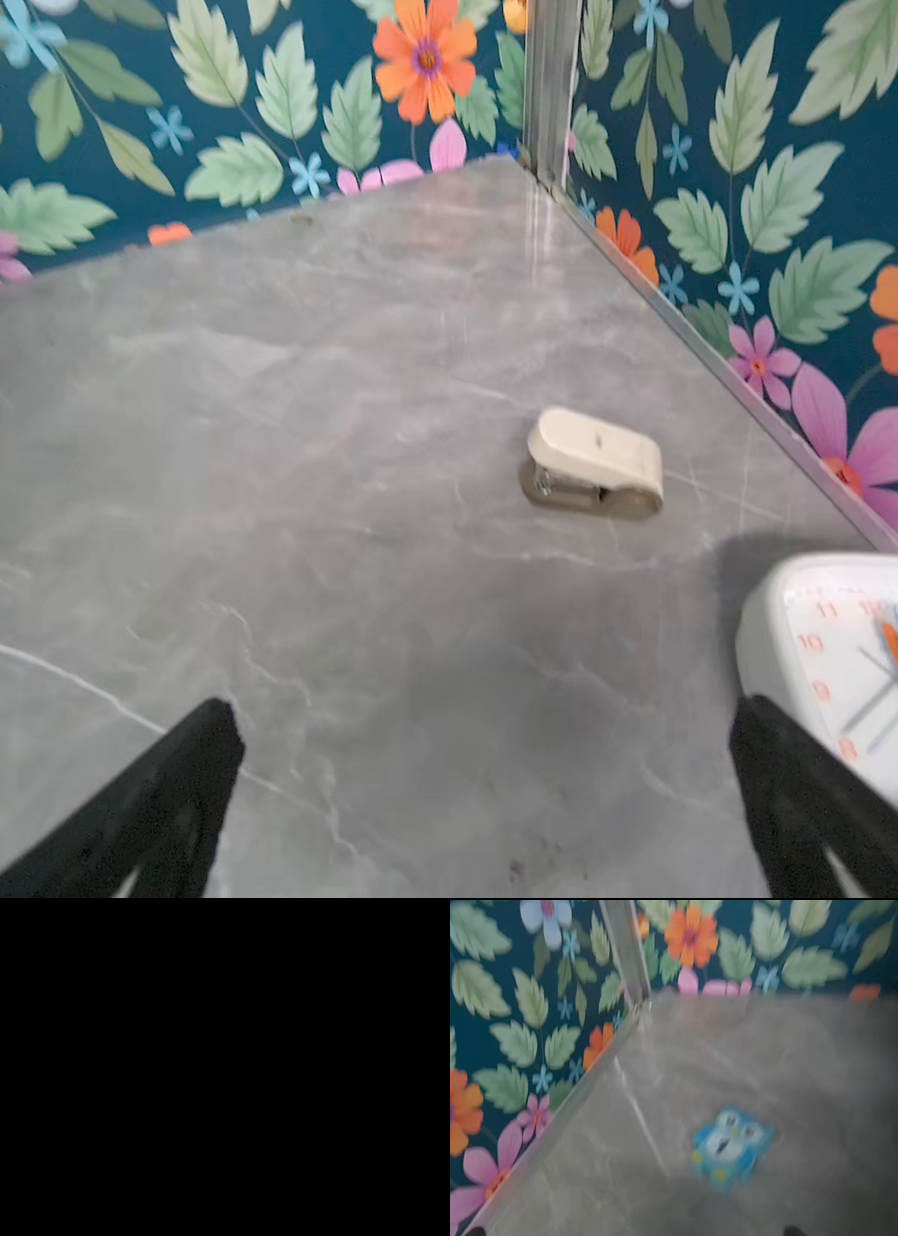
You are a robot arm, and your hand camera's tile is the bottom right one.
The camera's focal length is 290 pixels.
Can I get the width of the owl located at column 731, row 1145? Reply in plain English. 61mm, roughly.
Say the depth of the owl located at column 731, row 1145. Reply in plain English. I'd estimate 284mm.
